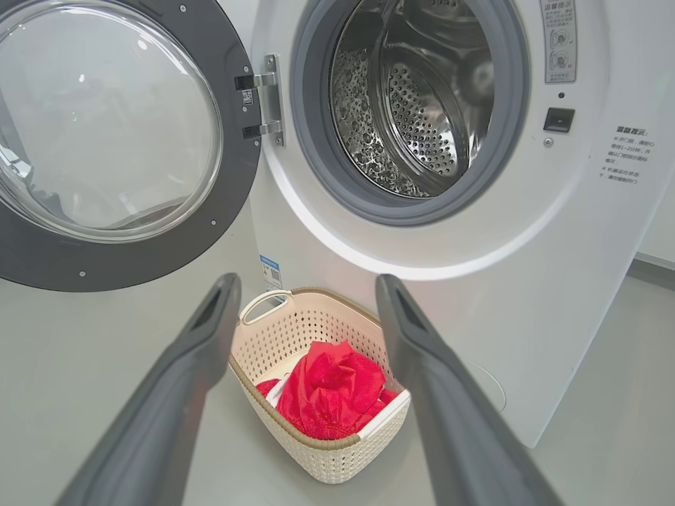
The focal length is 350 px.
1. Find the distance between the clothes at [330, 393] and the camera. (in centimeters) Return JSON.
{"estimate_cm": 47}
2. Find the distance between the basket at [330, 457] and the camera. (in centimeters) Return JSON.
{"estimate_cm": 39}
3. Find the distance between point [42, 359] and the camera. (in centimeters) Return JSON.
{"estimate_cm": 63}
4. Find the distance between point [521, 306] and the camera. (in centimeters) Return JSON.
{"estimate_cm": 41}
5. Find the distance between point [10, 247] and the camera. (in centimeters) Return JSON.
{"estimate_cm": 35}
6. Find the distance between point [56, 69] and the camera. (in centimeters) Return JSON.
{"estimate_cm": 32}
7. For point [595, 438] and point [72, 43], how much farther from the camera is the first, in centimeters? Return JSON.
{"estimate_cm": 21}
